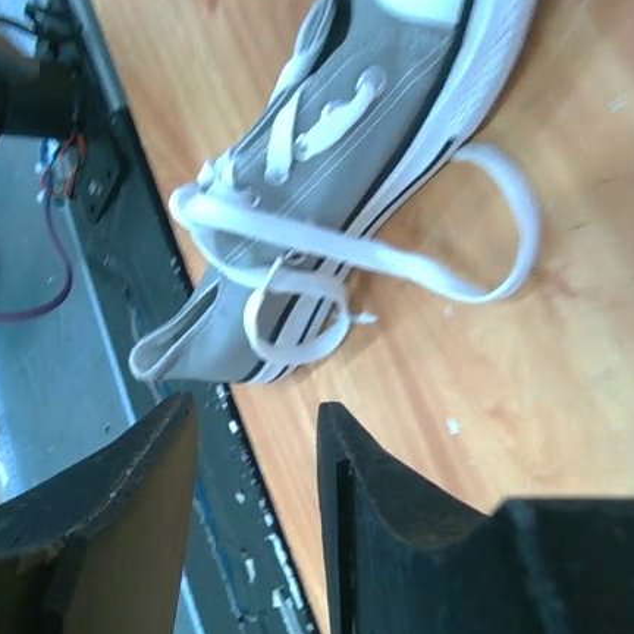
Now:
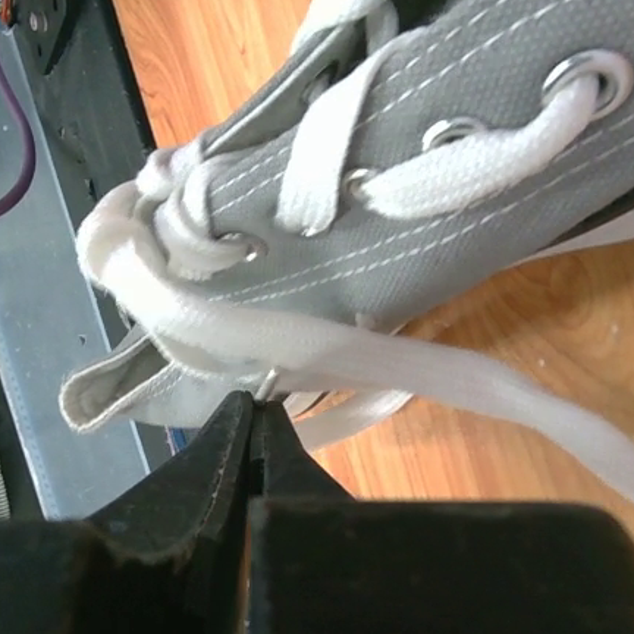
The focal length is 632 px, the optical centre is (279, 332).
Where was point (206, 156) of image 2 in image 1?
[231, 156]
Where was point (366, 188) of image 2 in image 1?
[303, 142]
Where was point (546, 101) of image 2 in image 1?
[360, 87]
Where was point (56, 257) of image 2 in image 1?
[88, 367]
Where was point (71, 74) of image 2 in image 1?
[115, 219]
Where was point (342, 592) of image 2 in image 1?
on the gripper
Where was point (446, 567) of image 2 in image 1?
on the gripper
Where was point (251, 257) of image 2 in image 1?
[255, 195]
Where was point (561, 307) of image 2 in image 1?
[414, 233]
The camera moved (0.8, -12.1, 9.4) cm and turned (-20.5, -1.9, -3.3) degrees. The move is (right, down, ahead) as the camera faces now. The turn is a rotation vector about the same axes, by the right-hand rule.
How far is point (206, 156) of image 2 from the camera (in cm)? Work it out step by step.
Same point in image 1: (231, 156)
Lens distortion: small
With the camera's turn undone = (231, 156) rotated by (20.5, 1.9, 3.3) degrees = (265, -130)
Parallax in y = -130 − 156 = -286 px
Pixels from centre = -130 − 332 = -462 px
Depth = (focal length × move down − pixels from centre × move ahead) / parallax = (632 × (-12.1) − (-462) × 9.4) / (-286) = (-7647.2 − (-4342.8)) / (-286) = -3304.4 / (-286) = 11.6 cm
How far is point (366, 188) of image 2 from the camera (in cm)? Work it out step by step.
Same point in image 1: (303, 142)
Lens distortion: small
With the camera's turn undone = (303, 142) rotated by (20.5, 1.9, 3.3) degrees = (352, -146)
Parallax in y = -146 − 188 = -334 px
Pixels from centre = -146 − 332 = -478 px
Depth = (focal length × move down − pixels from centre × move ahead) / parallax = (632 × (-12.1) − (-478) × 9.4) / (-334) = (-7647.2 − (-4493.2)) / (-334) = -3154 / (-334) = 9.4 cm
